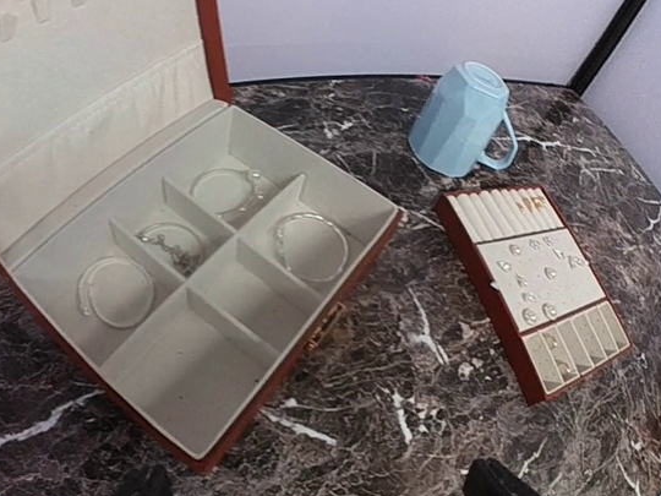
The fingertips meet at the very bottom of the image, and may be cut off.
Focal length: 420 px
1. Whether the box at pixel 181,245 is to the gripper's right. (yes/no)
No
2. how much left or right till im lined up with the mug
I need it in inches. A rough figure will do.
Right by 6 in
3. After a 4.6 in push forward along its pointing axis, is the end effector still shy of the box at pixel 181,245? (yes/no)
Yes
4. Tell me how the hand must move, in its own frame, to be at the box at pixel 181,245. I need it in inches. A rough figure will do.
Left by 4 in, down by 1 in, forward by 9 in
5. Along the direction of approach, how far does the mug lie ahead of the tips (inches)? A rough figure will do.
13 in
